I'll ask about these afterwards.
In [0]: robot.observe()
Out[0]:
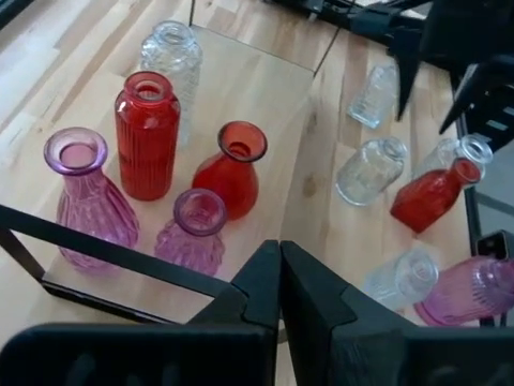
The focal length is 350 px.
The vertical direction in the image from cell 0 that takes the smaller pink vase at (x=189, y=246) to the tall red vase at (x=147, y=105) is up.
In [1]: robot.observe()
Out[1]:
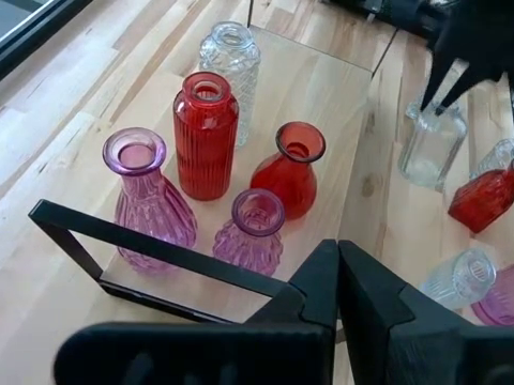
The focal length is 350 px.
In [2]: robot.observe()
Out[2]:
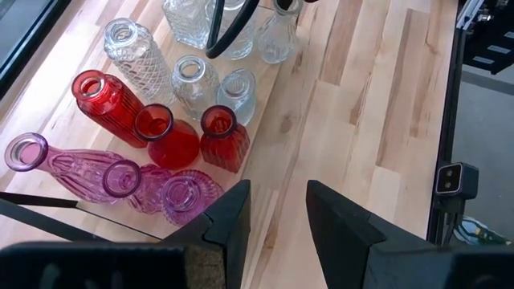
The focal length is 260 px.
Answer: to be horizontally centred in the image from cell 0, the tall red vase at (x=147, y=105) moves right.
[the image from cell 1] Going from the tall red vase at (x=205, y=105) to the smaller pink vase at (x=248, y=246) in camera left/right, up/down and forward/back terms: 3.2 centimeters to the right, 10.4 centimeters down and 0.0 centimeters back.
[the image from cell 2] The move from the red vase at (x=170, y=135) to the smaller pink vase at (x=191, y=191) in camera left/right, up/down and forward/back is 3.8 centimeters to the right, 5.4 centimeters down and 5.5 centimeters back.
